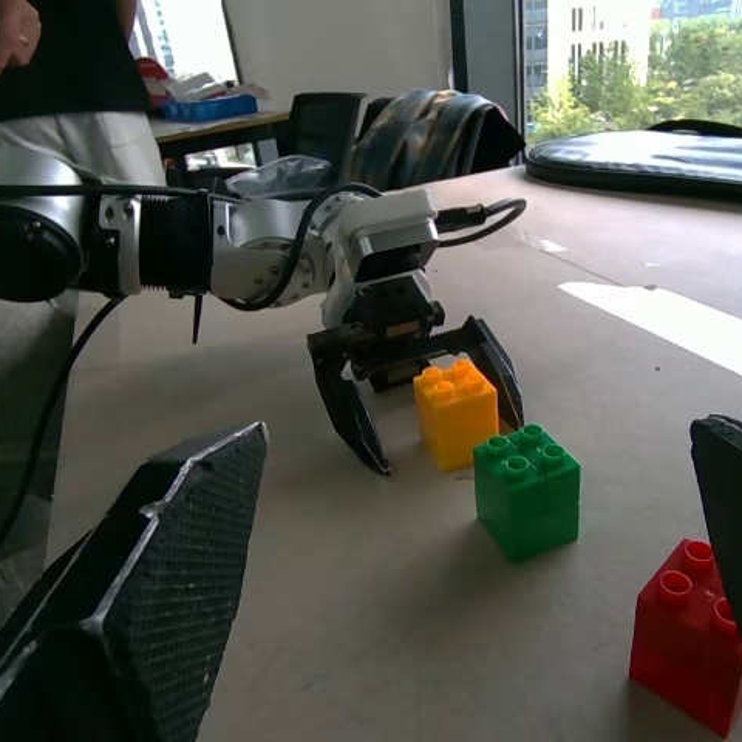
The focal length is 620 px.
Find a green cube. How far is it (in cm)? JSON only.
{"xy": [527, 479], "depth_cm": 22.6}
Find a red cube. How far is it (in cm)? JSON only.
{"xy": [690, 656], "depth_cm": 17.1}
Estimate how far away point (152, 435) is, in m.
0.343
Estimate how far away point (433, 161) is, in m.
1.004
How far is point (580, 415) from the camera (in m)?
0.316
